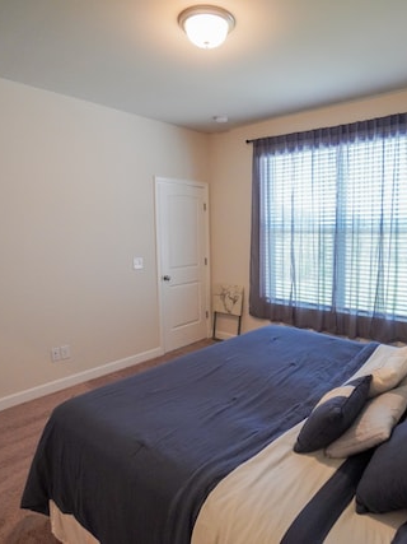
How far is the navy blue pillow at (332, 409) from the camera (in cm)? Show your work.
Edge pixels: (370, 374), (301, 453)
Real size ≈ 38.2 cm
Apparent size = √((370 - 301)² + (453 - 374)²) = 105 px
Focal length ≈ 360 px
Depth = focal length · real size / apparent size = 360 · 38.2 / 105 = 131.0 cm
